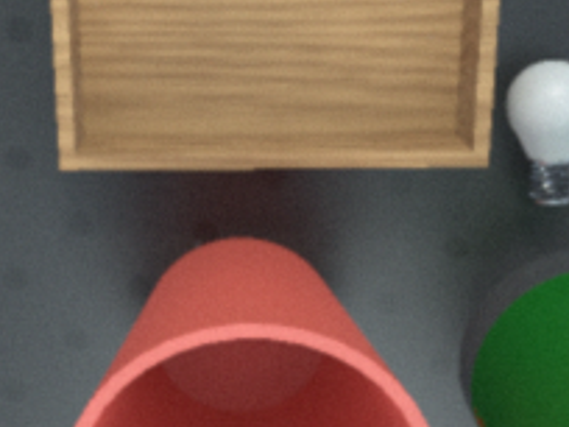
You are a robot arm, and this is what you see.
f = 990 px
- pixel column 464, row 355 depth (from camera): 297 millimetres
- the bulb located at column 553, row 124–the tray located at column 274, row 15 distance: 78 millimetres
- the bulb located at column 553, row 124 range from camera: 260 millimetres
